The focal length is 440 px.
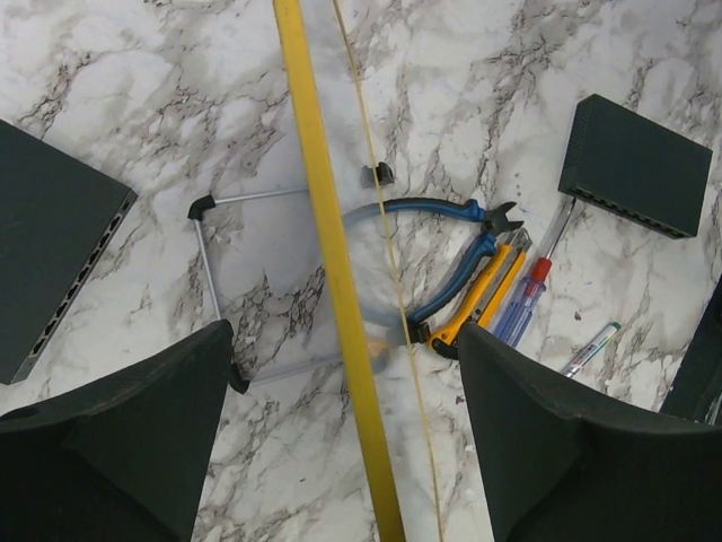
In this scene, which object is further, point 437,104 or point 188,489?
point 437,104

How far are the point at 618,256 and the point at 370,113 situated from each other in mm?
298

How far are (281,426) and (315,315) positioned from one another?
0.312 feet

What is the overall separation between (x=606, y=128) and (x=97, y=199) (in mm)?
461

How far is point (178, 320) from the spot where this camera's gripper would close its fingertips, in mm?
245

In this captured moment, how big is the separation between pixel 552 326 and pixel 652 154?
208 millimetres

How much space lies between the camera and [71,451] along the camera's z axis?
0.068 metres

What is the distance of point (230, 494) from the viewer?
352 mm

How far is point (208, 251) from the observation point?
1.175 feet

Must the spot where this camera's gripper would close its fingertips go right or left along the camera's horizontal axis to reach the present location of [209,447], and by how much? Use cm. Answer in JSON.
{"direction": "left", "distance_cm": 3.8}

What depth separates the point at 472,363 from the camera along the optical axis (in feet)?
0.440

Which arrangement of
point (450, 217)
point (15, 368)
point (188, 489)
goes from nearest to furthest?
point (188, 489) < point (15, 368) < point (450, 217)

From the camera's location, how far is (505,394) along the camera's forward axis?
10.2 centimetres

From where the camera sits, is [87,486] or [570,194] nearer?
[87,486]

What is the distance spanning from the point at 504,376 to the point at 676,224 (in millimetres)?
465

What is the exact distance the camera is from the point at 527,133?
443 millimetres

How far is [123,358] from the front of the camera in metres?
0.338

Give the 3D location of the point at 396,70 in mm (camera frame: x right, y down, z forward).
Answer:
(30, -192, 410)

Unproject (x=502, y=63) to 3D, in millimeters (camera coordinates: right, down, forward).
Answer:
(138, -213, 440)

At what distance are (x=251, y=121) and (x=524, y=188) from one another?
10.48 inches

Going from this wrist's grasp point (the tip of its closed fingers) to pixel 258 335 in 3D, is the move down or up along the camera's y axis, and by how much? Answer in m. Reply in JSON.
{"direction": "down", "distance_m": 0.030}

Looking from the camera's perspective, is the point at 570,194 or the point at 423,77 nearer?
the point at 423,77

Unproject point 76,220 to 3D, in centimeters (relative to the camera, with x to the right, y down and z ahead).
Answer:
(-20.7, -4.0, 31.4)

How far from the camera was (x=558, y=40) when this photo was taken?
460mm

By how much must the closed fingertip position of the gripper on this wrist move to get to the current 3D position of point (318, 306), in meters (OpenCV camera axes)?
(-0.033, 0.007, 0.229)

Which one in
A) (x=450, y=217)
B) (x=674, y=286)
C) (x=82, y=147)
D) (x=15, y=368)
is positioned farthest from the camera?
(x=674, y=286)

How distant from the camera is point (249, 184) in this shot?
370mm
